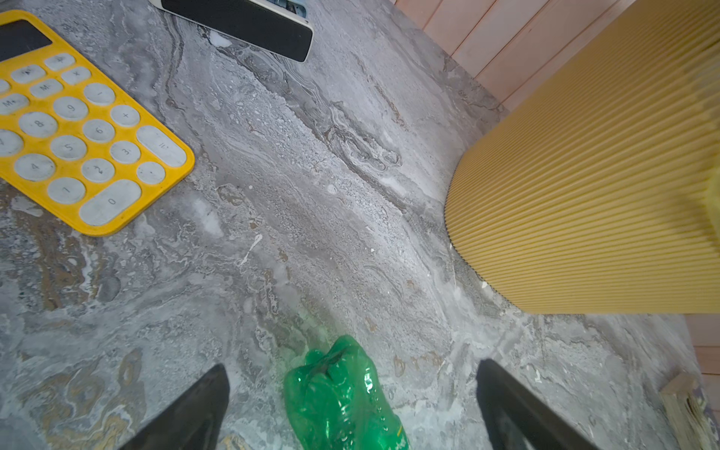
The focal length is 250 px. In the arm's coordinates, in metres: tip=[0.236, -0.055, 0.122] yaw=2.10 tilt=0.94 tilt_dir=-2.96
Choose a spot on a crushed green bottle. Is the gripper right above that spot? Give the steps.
Crushed green bottle: pixel (338, 401)
Where the gripper would land: (285, 362)
Gap right in the image ≈ 0.021 m
Gap up in the image ≈ -0.017 m
Image right, in the arm's axes = (cos(yaw), sin(yaw)) = (cos(2.10), sin(2.10)) = (-0.505, 0.863)
Image up, in the arm's axes = (-sin(yaw), cos(yaw)) = (-0.863, -0.505)
Move = gap right × image right + gap up × image up = 0.021 × (-0.505, 0.863) + (-0.017) × (-0.863, -0.505) = (0.004, 0.027) m
Target = tip + move = (0.236, -0.055) + (0.004, 0.027) = (0.240, -0.028) m
Length of the move = √(0.004² + 0.027²) = 0.027 m
Lined up (within 0.02 m)? 0.027 ≥ 0.02, so no
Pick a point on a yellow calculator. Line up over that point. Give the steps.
Yellow calculator: pixel (78, 128)
Where the gripper would land: (285, 362)
Gap right in the image ≈ -0.153 m
Gap up in the image ≈ 0.136 m
Image right, in the arm's axes = (cos(yaw), sin(yaw)) = (cos(2.10), sin(2.10)) = (-0.505, 0.863)
Image up, in the arm's axes = (-sin(yaw), cos(yaw)) = (-0.863, -0.505)
Move = gap right × image right + gap up × image up = -0.153 × (-0.505, 0.863) + 0.136 × (-0.863, -0.505) = (-0.040, -0.201) m
Target = tip + move = (0.236, -0.055) + (-0.040, -0.201) = (0.196, -0.256) m
Length of the move = √((-0.040)² + (-0.201)²) = 0.205 m
Lined up to begin with (within 0.02 m)? 0.205 ≥ 0.02, so no
